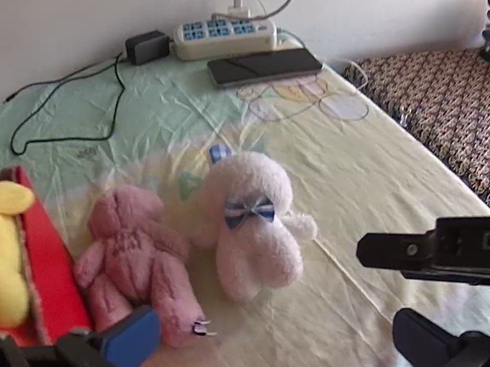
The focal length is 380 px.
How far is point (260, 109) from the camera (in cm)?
47.7
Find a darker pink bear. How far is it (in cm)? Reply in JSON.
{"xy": [135, 258], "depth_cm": 27.9}
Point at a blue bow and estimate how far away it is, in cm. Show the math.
Position in the image: (238, 212)
Edges: (224, 214), (274, 211)
Apparent size = sqrt((274 - 224)**2 + (214 - 211)**2) = 50 px
True size ~ 4.0 cm
Distance from the camera = focal length * true size / apparent size = 380 * 4.0 / 50 = 30.4 cm
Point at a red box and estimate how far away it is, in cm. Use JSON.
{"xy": [50, 277], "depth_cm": 20.0}
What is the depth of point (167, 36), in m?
0.558
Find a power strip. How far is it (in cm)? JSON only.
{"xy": [225, 34], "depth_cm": 55.7}
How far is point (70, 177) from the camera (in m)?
0.392
